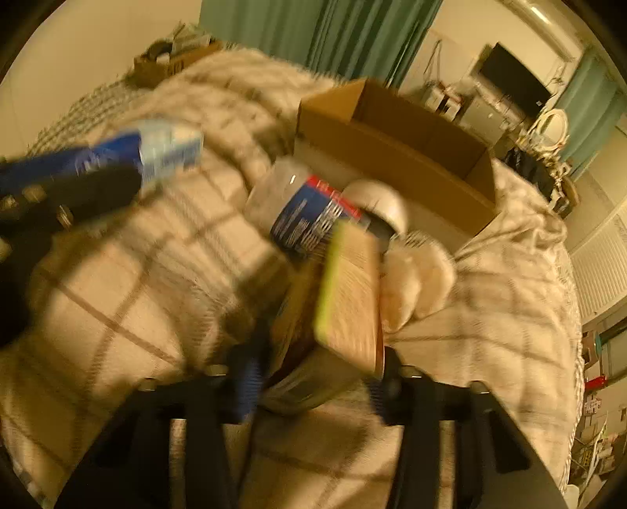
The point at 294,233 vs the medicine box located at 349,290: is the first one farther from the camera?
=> yep
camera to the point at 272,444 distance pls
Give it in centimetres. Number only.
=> 9.3
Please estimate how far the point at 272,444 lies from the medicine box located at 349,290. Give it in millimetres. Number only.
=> 87
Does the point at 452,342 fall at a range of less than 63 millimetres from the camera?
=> nope
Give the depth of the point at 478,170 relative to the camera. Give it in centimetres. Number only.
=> 26.8
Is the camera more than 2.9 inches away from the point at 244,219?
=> yep
